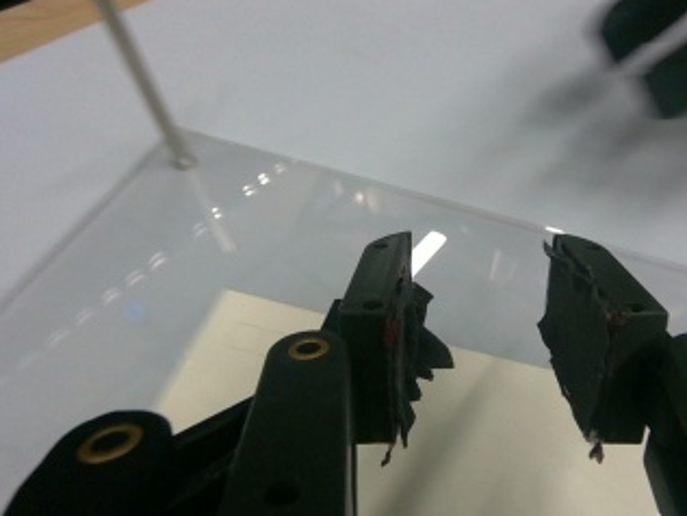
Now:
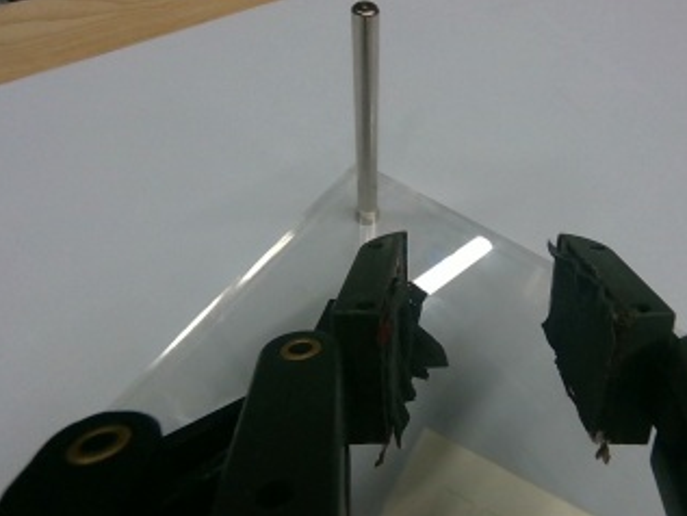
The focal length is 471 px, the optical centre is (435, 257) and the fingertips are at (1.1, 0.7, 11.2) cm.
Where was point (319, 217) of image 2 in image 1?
[145, 173]
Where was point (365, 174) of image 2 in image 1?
[163, 128]
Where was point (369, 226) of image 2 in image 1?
[188, 171]
